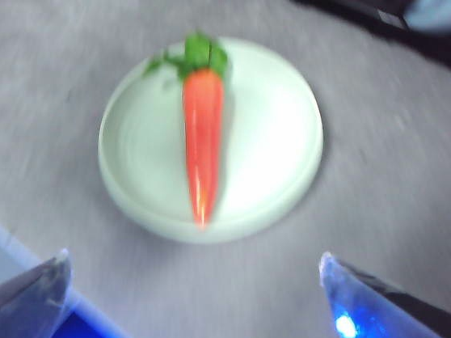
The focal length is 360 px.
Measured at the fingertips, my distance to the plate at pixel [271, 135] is 0.23 meters.
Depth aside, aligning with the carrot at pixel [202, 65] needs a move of 0.00 meters right and 0.06 meters up.
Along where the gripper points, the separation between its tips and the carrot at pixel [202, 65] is 0.25 meters.
